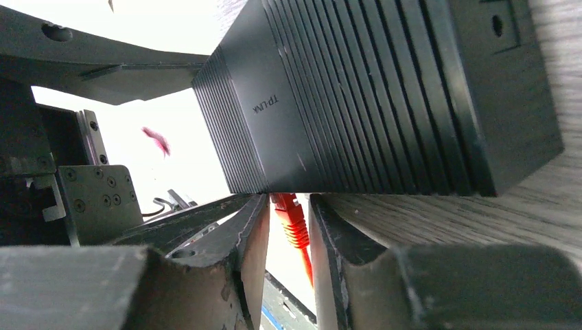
What distance is the red plug at (294, 230) from the camera at?
1) 0.152 metres 2) 0.077 metres
1
Which of the two, pixel (306, 203) or pixel (410, 150), is further from the camera?
1) pixel (306, 203) 2) pixel (410, 150)
1
Relative to pixel (383, 190), how far back does pixel (193, 227) sit?
1) 0.021 metres 2) 0.064 metres 3) 0.044 metres 4) 0.030 metres
2
